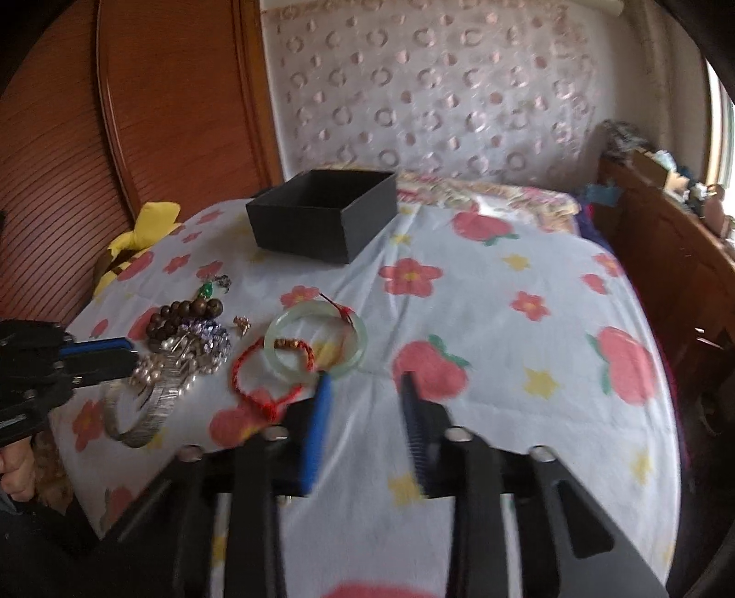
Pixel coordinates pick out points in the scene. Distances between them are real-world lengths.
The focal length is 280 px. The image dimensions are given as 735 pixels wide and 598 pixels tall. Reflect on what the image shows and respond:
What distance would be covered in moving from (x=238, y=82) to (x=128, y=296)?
1.183 metres

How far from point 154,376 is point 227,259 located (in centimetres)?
17.7

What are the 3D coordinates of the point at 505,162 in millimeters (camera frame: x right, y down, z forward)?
(975, -1040, 1617)

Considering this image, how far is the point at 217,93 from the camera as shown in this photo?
0.790m

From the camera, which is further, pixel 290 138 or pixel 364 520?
pixel 290 138

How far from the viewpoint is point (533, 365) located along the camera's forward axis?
16.7cm

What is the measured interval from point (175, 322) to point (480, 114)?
2044 mm

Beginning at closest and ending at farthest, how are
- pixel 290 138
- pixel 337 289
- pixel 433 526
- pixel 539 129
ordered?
pixel 433 526
pixel 337 289
pixel 539 129
pixel 290 138

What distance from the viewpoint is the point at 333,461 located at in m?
0.135

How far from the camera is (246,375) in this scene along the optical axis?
0.181 meters

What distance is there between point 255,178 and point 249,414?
1.330m

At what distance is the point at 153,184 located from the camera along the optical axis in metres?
0.682

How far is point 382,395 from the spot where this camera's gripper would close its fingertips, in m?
0.039

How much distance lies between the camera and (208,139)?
0.851 m

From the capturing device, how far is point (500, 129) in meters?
1.471

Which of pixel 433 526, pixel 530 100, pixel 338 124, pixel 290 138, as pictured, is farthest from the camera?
pixel 290 138

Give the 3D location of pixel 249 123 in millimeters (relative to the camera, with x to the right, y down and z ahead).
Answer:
(-540, -868, 1020)

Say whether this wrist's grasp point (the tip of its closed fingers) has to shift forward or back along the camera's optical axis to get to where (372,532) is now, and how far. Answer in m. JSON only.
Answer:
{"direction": "back", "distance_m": 0.024}

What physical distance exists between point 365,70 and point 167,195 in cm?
159.0

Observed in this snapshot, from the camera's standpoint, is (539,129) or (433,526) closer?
(433,526)

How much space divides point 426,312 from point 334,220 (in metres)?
0.111

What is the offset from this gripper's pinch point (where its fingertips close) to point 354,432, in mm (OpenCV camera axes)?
(-7, 31, 19)

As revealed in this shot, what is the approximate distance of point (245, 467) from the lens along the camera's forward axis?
0.198ft

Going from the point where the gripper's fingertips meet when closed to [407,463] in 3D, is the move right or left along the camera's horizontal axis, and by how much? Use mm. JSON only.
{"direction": "right", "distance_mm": 21}

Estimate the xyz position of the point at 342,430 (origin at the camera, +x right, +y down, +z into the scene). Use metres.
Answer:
(-0.013, 0.067, 0.149)

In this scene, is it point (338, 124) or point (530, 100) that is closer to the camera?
point (530, 100)

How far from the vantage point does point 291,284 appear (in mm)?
253
